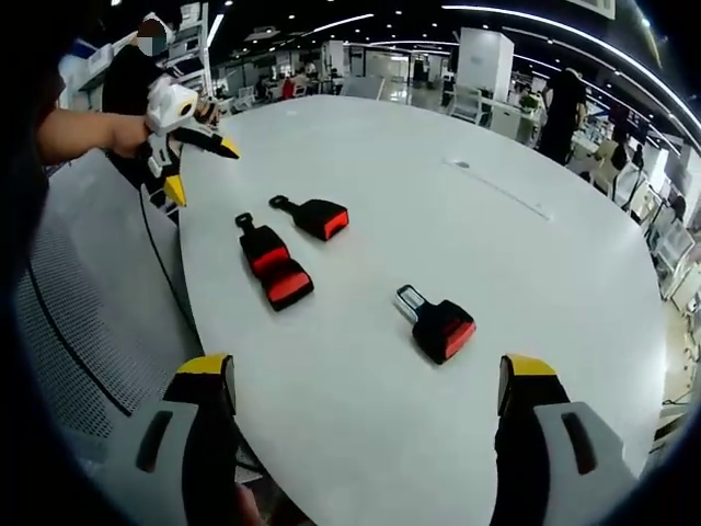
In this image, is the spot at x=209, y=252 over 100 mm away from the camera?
yes
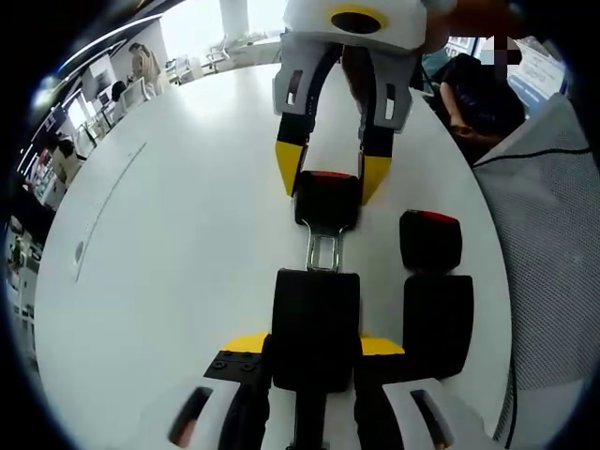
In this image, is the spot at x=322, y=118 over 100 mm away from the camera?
yes
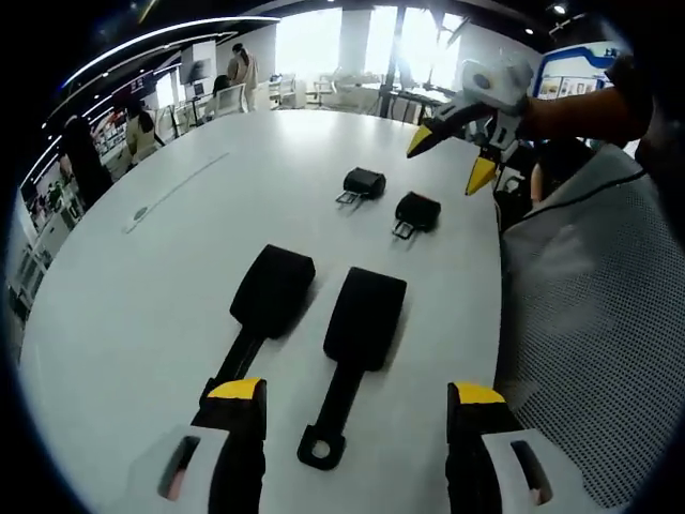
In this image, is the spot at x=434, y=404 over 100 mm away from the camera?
yes
